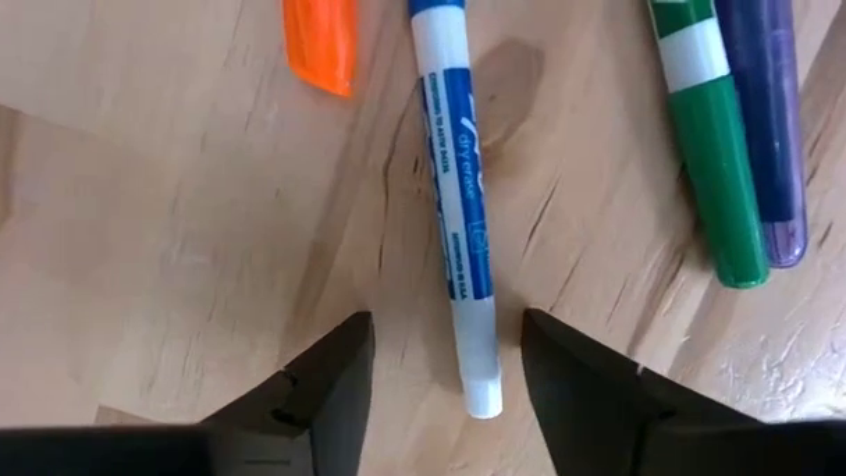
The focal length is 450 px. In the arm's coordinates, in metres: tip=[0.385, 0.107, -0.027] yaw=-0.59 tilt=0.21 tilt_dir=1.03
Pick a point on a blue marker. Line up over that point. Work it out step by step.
Blue marker: at (473, 256)
Spot straight below the gripper: (451, 328)
Error right in the picture ≈ 0.002 m
Error up in the picture ≈ 0.021 m
Picture right, in the arm's axes = (cos(yaw), sin(yaw)) = (cos(-0.59), sin(-0.59)) = (0.831, -0.556)
Picture up, in the arm's axes = (-sin(yaw), cos(yaw)) = (0.556, 0.831)
Move = error right × picture right + error up × picture up = 0.002 × (0.831, -0.556) + 0.021 × (0.556, 0.831) = (0.013, 0.016) m
Target = tip + move = (0.385, 0.107) + (0.013, 0.016) = (0.398, 0.123) m
Length of the move = √(0.013² + 0.016²) = 0.021 m
Lined up to begin with (within 0.02 m)? 0.021 ≥ 0.02, so no
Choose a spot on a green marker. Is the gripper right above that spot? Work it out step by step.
Green marker: at (704, 106)
Spot straight below the gripper: (451, 328)
Error right in the picture ≈ 0.043 m
Error up in the picture ≈ 0.048 m
Picture right, in the arm's axes = (cos(yaw), sin(yaw)) = (cos(-0.59), sin(-0.59)) = (0.831, -0.556)
Picture up, in the arm's axes = (-sin(yaw), cos(yaw)) = (0.556, 0.831)
Move = error right × picture right + error up × picture up = 0.043 × (0.831, -0.556) + 0.048 × (0.556, 0.831) = (0.062, 0.016) m
Target = tip + move = (0.385, 0.107) + (0.062, 0.016) = (0.447, 0.123) m
Length of the move = √(0.062² + 0.016²) = 0.064 m
Lined up (within 0.02 m)? 0.064 ≥ 0.02, so no
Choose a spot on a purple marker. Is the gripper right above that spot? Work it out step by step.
Purple marker: at (779, 174)
Spot straight below the gripper: (451, 328)
Error right in the picture ≈ 0.060 m
Error up in the picture ≈ 0.036 m
Picture right, in the arm's axes = (cos(yaw), sin(yaw)) = (cos(-0.59), sin(-0.59)) = (0.831, -0.556)
Picture up, in the arm's axes = (-sin(yaw), cos(yaw)) = (0.556, 0.831)
Move = error right × picture right + error up × picture up = 0.060 × (0.831, -0.556) + 0.036 × (0.556, 0.831) = (0.070, -0.003) m
Target = tip + move = (0.385, 0.107) + (0.070, -0.003) = (0.455, 0.104) m
Length of the move = √(0.070² + (-0.003)²) = 0.070 m
Lined up (within 0.02 m)? 0.070 ≥ 0.02, so no
